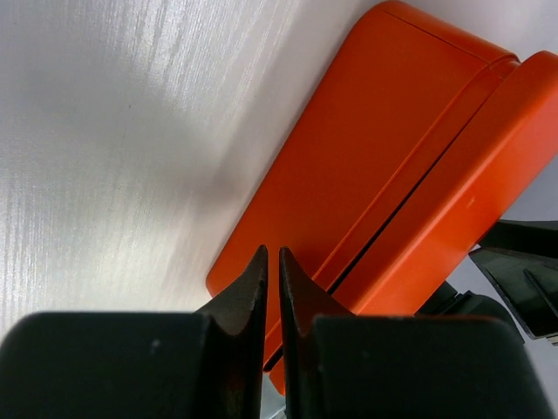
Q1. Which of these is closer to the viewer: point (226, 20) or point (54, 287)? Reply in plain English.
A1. Closer: point (226, 20)

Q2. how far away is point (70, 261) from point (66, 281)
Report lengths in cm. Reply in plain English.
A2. Around 1.2 centimetres.

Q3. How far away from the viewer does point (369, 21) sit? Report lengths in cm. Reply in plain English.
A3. 13.0 centimetres.

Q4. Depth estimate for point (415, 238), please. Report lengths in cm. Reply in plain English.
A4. It's about 12.2 centimetres away.

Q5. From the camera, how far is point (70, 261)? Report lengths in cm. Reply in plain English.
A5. That's 13.2 centimetres.

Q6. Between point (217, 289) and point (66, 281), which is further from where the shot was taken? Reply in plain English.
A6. Point (217, 289) is further away.

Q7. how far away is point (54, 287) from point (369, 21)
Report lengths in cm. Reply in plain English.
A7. 16.3 centimetres or so.

